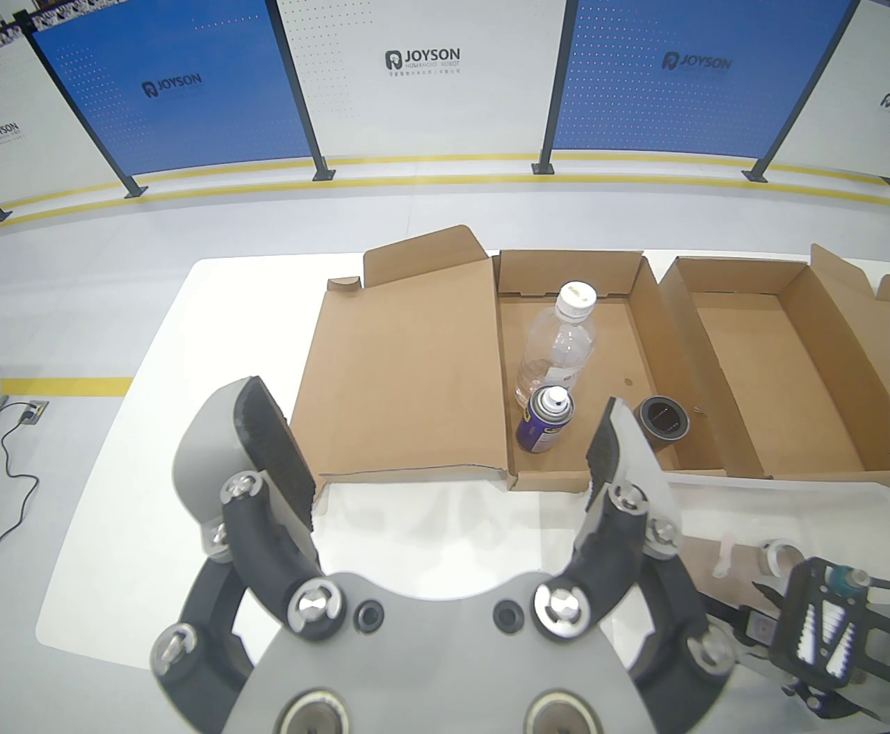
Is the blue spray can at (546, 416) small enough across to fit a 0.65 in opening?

No.

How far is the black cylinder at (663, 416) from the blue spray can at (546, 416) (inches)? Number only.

5.7

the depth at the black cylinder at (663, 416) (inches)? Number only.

13.8

